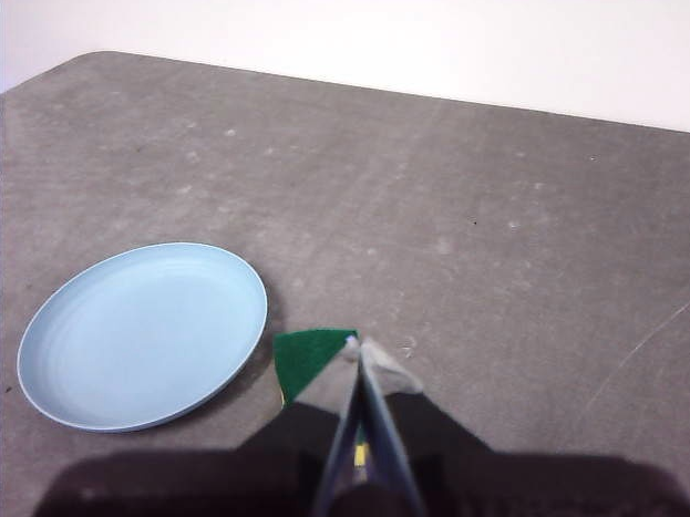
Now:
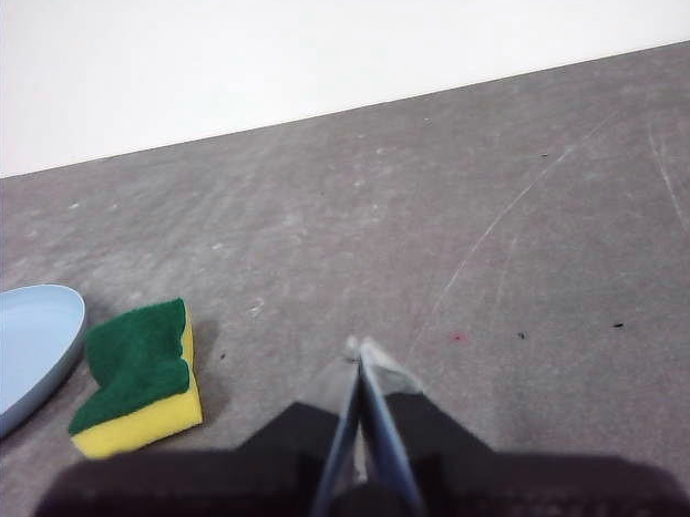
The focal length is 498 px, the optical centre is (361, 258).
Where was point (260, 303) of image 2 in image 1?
[412, 344]
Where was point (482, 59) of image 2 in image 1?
[669, 105]
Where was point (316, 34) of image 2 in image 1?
[509, 25]
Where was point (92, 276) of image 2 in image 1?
[256, 239]
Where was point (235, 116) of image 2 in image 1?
[393, 76]
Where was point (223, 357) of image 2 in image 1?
hidden
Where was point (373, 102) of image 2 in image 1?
[537, 108]
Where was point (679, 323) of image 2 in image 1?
out of view
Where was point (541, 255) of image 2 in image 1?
[683, 401]
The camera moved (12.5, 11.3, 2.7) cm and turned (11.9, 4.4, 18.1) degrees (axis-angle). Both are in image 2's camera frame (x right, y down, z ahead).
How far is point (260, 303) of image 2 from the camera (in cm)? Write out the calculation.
Match in image 1: (412, 344)
Lens distortion: small
Corrected for the turn = (412, 344) rotated by (-11.9, -4.4, -18.1) degrees = (418, 438)
Disparity in x = 418 − 260 = 158 px
Pixels from centre = 418 − 361 = 57 px
Depth = (focal length × move right − pixels from centre × move ahead) ÷ disparity = (498 × 12.5 − 57 × 2.7) ÷ 158 = (6225 − 153.9) ÷ 158 = 6071.1 ÷ 158 = 38.4 cm
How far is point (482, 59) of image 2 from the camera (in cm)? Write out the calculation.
Match in image 1: (669, 105)
Lens distortion: small
Corrected for the turn = (669, 105) rotated by (-11.9, -4.4, -18.1) degrees = (563, 142)
Disparity in y = 142 − 59 = 83 px
Pixels from centre = 142 − 258 = -116 px
Depth = (focal length × move down − pixels from centre × move ahead) ÷ disparity = (498 × 11.3 − (-116) × 2.7) ÷ 83 = (5627.4 − (-313.2)) ÷ 83 = 5940.6 ÷ 83 = 71.6 cm
